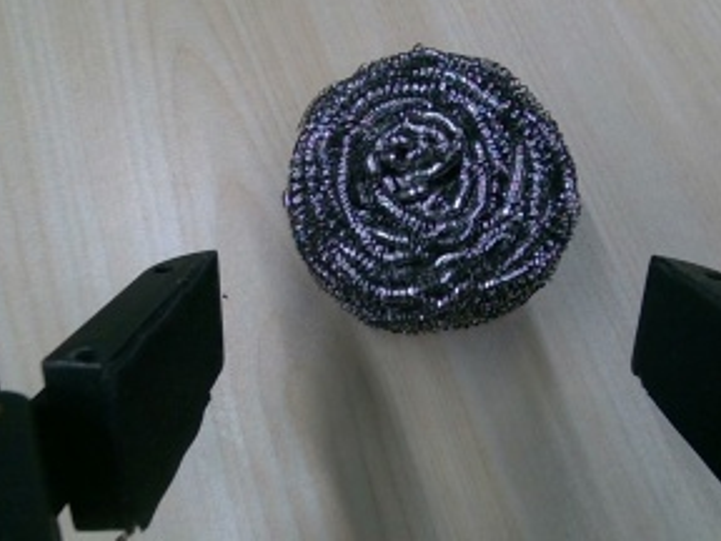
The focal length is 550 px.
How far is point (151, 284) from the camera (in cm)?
8.1
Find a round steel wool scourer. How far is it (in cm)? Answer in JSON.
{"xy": [431, 204], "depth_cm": 10.1}
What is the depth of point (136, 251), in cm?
14.2
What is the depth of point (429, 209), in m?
0.101
